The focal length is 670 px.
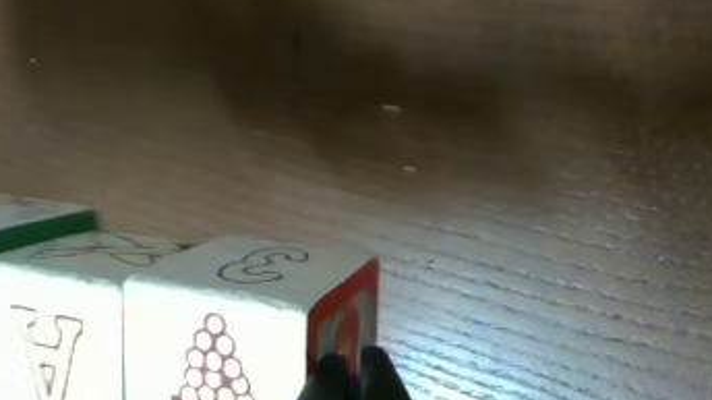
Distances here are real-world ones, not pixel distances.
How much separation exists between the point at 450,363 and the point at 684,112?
85 mm

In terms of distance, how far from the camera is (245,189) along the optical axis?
8.13 inches

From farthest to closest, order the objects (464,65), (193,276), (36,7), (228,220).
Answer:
(36,7), (228,220), (464,65), (193,276)

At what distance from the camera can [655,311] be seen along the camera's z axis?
161mm

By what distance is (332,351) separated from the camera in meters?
0.099

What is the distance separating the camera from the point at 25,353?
4.22 inches

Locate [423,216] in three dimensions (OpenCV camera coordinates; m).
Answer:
(0.018, 0.004, 0.183)

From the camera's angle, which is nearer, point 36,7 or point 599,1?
point 599,1

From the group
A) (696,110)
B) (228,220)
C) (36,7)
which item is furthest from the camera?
(36,7)

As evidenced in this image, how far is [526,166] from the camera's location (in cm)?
17.2

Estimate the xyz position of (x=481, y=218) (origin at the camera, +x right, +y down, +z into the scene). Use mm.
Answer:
(32, 5, 177)

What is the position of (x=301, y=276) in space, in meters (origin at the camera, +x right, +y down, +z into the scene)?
(-0.008, 0.012, 0.104)

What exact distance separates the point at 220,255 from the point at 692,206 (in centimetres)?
11.0

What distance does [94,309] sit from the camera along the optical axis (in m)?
0.101

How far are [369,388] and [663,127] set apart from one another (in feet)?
0.366

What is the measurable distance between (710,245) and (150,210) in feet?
0.538

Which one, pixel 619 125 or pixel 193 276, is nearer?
pixel 193 276

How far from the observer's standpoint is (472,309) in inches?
7.04

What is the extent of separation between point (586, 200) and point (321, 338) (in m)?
0.096

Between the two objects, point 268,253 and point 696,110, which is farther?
point 696,110

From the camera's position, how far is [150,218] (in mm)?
223

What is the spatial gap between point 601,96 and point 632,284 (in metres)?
0.046

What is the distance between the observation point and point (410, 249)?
0.607ft
